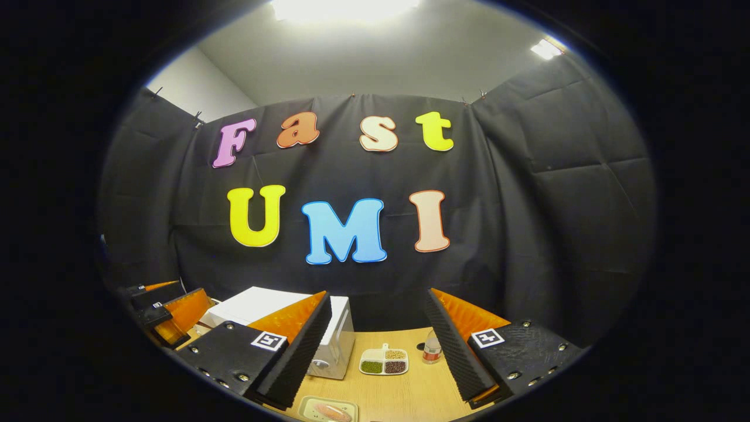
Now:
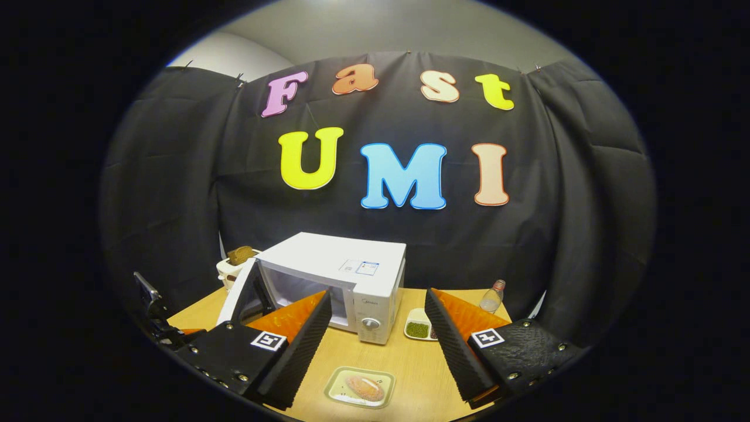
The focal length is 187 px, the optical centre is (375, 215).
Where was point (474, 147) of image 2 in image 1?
[412, 197]
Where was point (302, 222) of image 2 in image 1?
[254, 277]
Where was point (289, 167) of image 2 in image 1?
[237, 224]
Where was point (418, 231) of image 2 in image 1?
[363, 282]
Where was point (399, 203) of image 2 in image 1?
[342, 258]
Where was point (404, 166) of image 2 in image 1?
[343, 223]
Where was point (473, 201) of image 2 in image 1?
[413, 249]
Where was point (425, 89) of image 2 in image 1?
[363, 139]
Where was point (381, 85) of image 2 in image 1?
[323, 137]
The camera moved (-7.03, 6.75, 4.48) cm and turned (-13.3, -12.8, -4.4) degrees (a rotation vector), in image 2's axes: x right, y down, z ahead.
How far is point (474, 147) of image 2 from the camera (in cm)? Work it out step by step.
In image 1: (412, 197)
Lens distortion: too large to triangulate
Depth ≈ 61.2 cm
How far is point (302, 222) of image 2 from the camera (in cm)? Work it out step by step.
In image 1: (254, 277)
Lens distortion: too large to triangulate
Depth ≈ 80.9 cm
